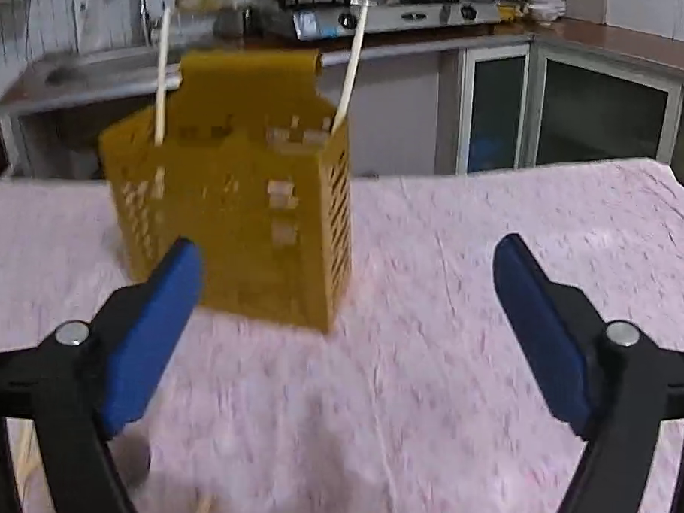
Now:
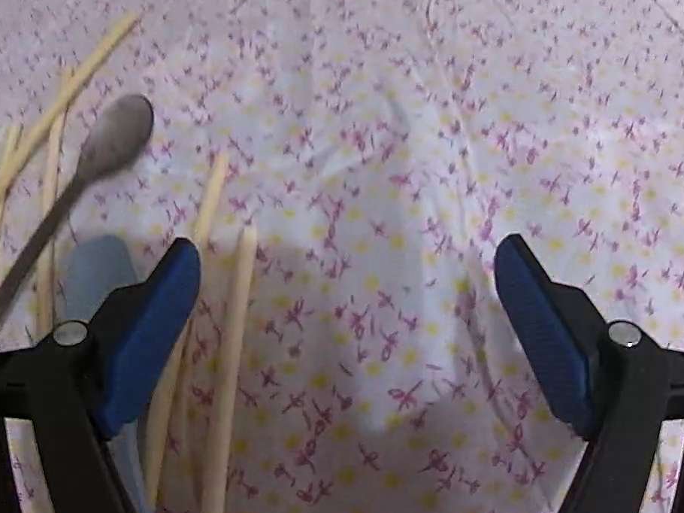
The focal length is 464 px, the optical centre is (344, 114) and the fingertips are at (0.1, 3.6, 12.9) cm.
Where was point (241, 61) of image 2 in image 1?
[220, 416]
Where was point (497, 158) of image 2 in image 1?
[417, 510]
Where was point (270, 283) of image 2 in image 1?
out of view
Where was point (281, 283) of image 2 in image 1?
out of view
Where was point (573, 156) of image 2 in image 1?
[479, 506]
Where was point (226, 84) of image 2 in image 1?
[208, 434]
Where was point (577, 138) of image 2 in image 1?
[485, 489]
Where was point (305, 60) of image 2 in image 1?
[271, 423]
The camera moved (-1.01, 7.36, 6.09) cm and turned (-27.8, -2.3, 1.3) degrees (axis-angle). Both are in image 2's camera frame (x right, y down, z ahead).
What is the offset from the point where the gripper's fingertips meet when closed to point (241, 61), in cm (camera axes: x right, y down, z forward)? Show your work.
In image 1: (220, 416)
Lens distortion: too large to triangulate
Depth ≈ 20.5 cm
Right of the camera ≈ -4.7 cm
Down from the camera ≈ -2.4 cm
From the fingertips = (right, down, depth) - fingertips = (-4.7, -2.4, 20.5) - (0.1, 3.6, 12.9) = (-4.8, -6.0, 7.6) cm
Between the fingers? no
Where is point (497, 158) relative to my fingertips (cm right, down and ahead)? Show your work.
In image 1: (417, 510)
Lens distortion: too large to triangulate
Depth ≈ 15.9 cm
Right of the camera ≈ 5.5 cm
Down from the camera ≈ 1.5 cm
From the fingertips = (right, down, depth) - fingertips = (5.5, 1.5, 15.9) - (0.1, 3.6, 12.9) = (5.4, -2.1, 3.0) cm
Between the fingers? no
